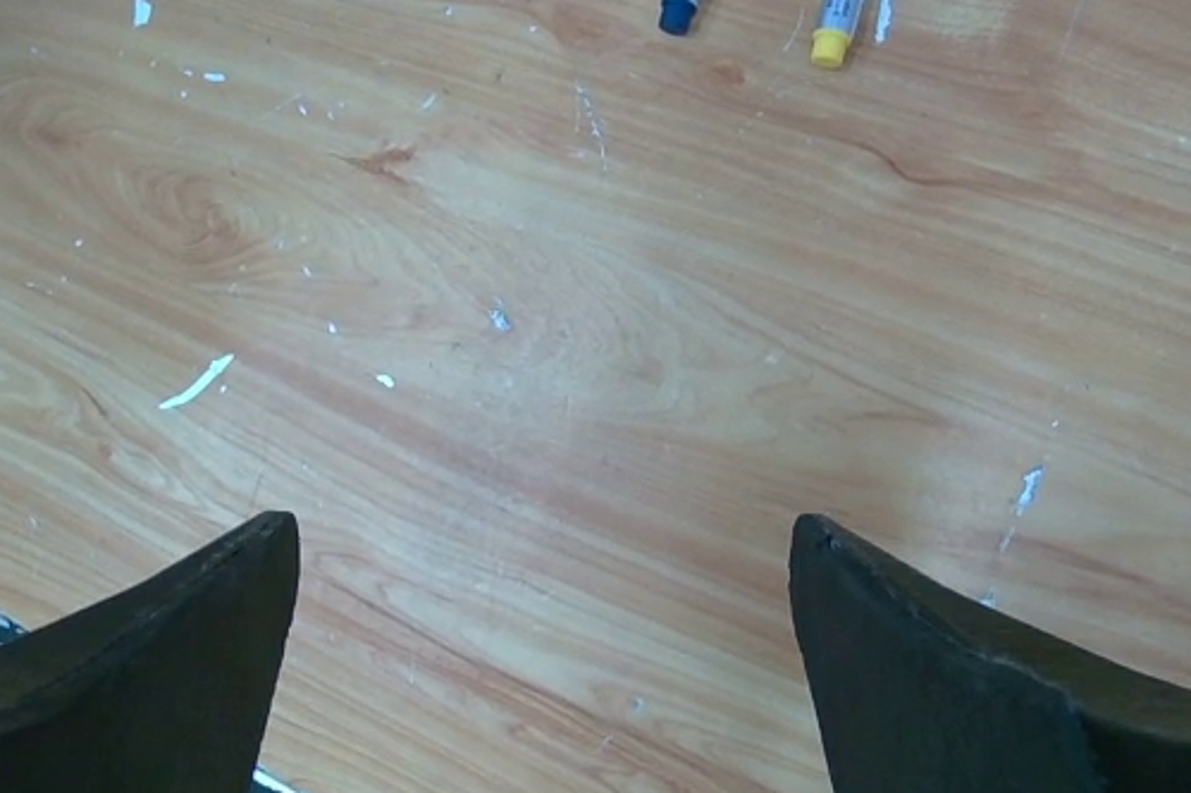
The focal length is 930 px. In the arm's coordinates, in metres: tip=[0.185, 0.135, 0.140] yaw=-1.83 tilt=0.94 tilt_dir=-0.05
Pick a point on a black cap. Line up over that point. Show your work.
Black cap: at (681, 10)
Going straight down, the gripper lands at: (645, 497)
Error right in the picture ≈ 0.012 m
Error up in the picture ≈ 0.141 m
Picture right, in the arm's axes = (cos(yaw), sin(yaw)) = (cos(-1.83), sin(-1.83)) = (-0.256, -0.967)
Picture up, in the arm's axes = (-sin(yaw), cos(yaw)) = (0.967, -0.256)
Move = error right × picture right + error up × picture up = 0.012 × (-0.256, -0.967) + 0.141 × (0.967, -0.256) = (0.133, -0.048) m
Target = tip + move = (0.185, 0.135) + (0.133, -0.048) = (0.318, 0.087) m
Length of the move = √(0.133² + (-0.048)²) = 0.141 m
Lined up before the move (within 0.02 m)? 0.141 ≥ 0.02, so no
